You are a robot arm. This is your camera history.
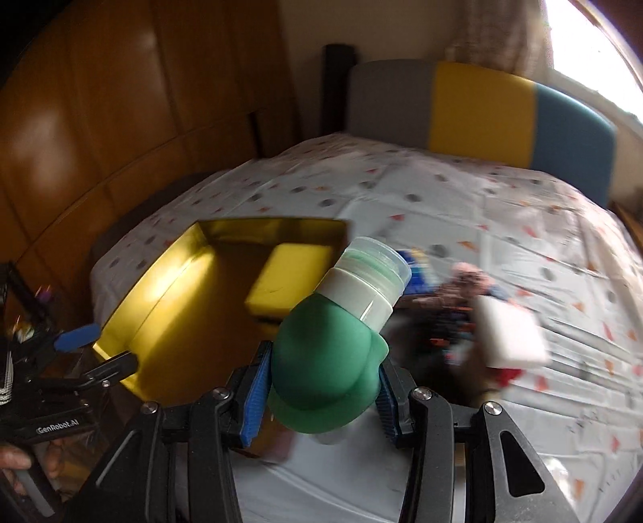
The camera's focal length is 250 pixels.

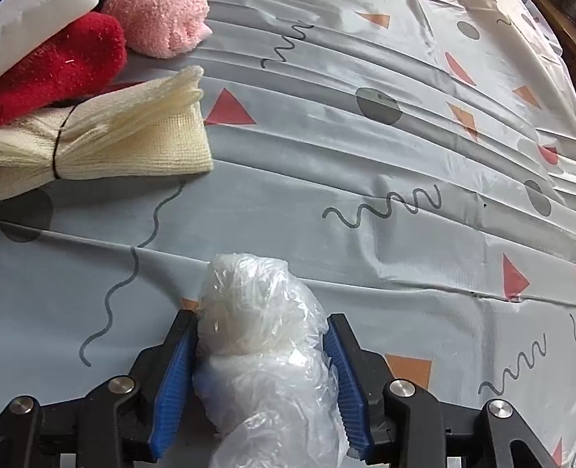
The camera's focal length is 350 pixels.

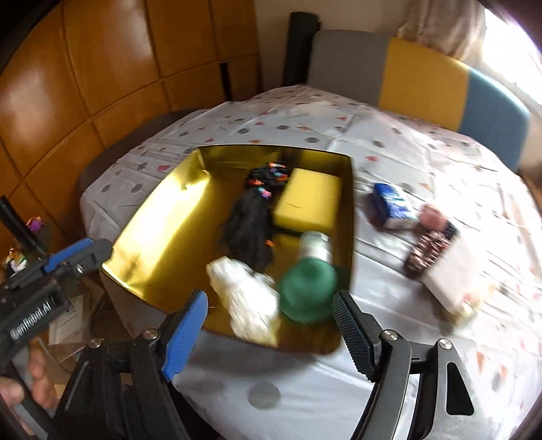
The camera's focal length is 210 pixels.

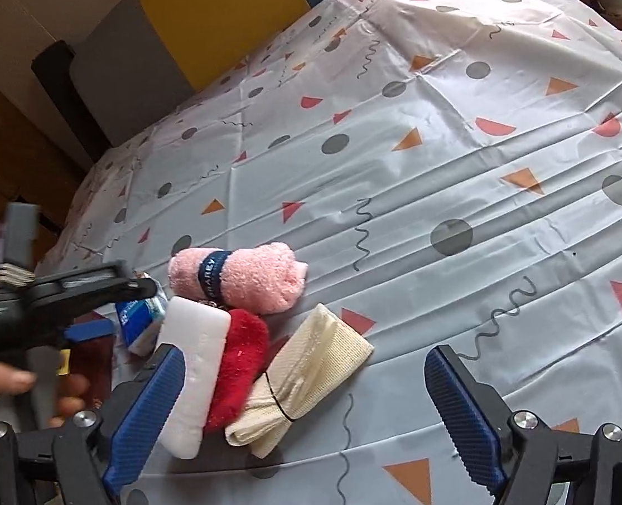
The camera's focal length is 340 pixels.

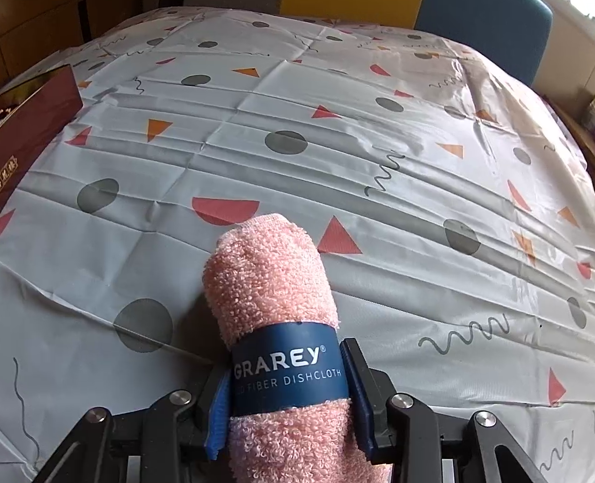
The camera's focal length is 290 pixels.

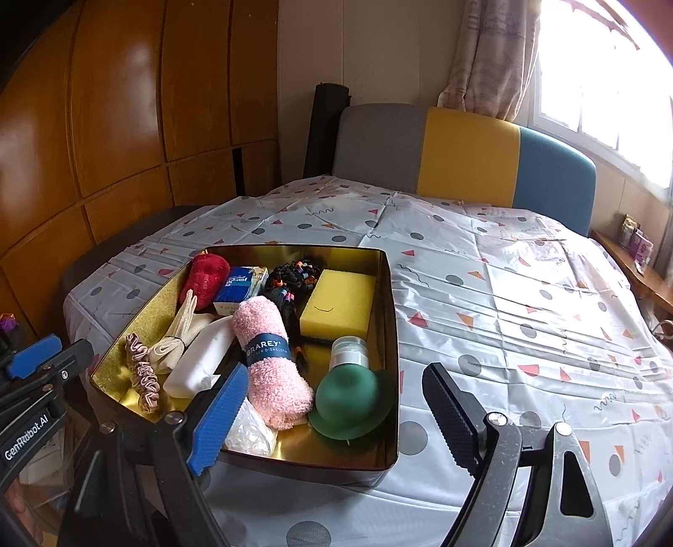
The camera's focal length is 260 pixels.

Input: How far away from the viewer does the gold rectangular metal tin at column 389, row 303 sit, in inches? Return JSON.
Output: {"estimate_in": 10.1}
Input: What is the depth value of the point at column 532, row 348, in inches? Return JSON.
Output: {"estimate_in": 10.5}
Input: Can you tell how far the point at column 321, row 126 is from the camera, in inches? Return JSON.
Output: {"estimate_in": 40.7}
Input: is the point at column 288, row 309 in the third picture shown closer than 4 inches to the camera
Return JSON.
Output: {"estimate": false}
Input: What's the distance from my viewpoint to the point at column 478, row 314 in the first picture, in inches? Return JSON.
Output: {"estimate_in": 6.4}
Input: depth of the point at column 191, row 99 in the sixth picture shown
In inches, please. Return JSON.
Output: {"estimate_in": 29.1}
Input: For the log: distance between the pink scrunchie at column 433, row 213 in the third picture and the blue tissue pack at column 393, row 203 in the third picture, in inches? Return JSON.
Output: {"estimate_in": 2.9}
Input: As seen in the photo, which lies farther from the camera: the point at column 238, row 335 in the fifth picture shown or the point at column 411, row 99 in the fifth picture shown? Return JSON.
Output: {"estimate": "point at column 411, row 99 in the fifth picture shown"}
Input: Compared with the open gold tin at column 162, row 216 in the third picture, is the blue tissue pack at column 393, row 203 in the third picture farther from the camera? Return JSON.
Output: {"estimate": false}
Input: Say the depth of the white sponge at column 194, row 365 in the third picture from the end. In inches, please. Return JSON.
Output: {"estimate_in": 7.2}
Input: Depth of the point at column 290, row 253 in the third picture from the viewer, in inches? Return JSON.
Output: {"estimate_in": 9.9}
